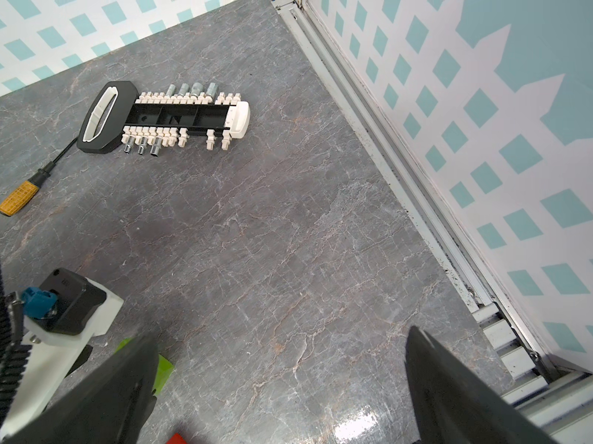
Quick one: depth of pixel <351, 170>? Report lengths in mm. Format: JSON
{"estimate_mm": 370}
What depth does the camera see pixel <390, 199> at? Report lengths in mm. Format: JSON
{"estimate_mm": 356}
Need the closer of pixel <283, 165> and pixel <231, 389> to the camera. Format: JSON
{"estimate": "pixel <231, 389>"}
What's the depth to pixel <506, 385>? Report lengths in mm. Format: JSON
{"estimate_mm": 294}
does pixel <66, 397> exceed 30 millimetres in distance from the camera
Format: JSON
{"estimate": true}
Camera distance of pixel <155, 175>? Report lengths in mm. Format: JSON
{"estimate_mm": 366}
